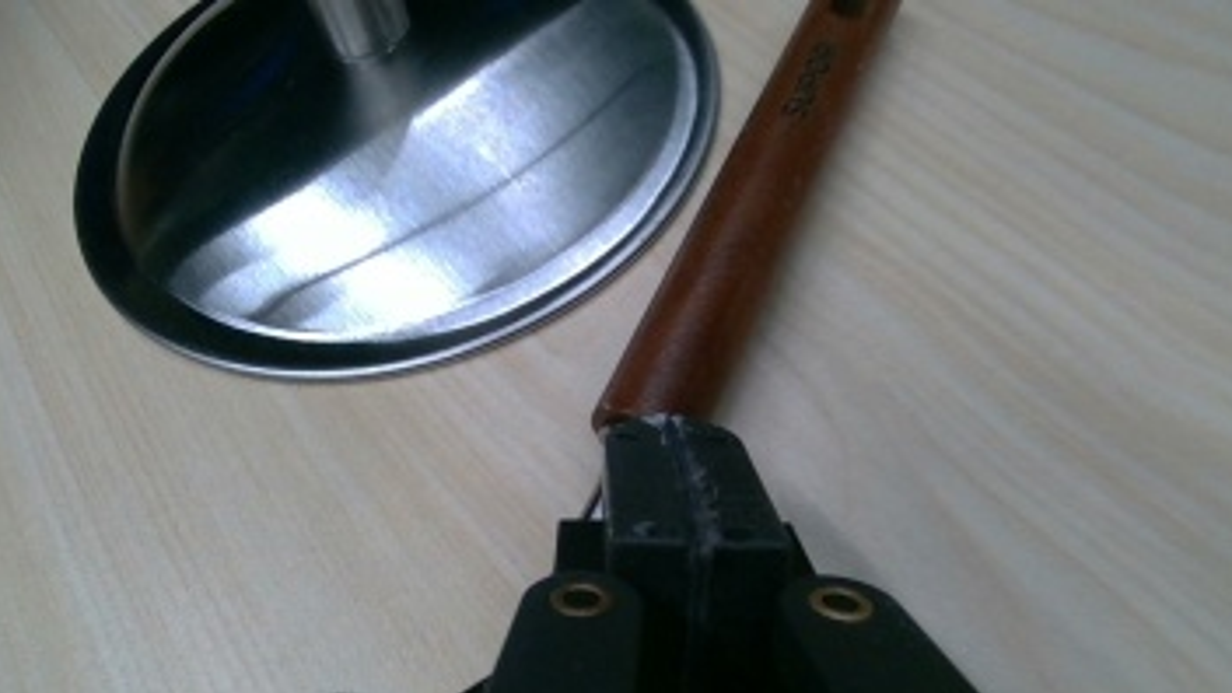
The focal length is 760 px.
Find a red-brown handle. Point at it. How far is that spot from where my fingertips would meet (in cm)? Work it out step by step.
Where the fingertips would meet: at (650, 464), depth ≈ 11.2 cm
Red-brown handle: at (680, 355), depth ≈ 10.6 cm
Forward = object depth - fingertip depth = 10.6 - 11.2 = -0.6 cm
Right of the fingertips ≈ 0.4 cm
Down from the fingertips ≈ -1.5 cm
Straight-line distance = sqrt(forward^2 + right^2 + down^2) = sqrt((-0.6)^2 + 0.4^2 + (-1.5)^2) = 1.7 cm
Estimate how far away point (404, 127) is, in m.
0.163
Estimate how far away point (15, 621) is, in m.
0.127
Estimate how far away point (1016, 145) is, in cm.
15.0
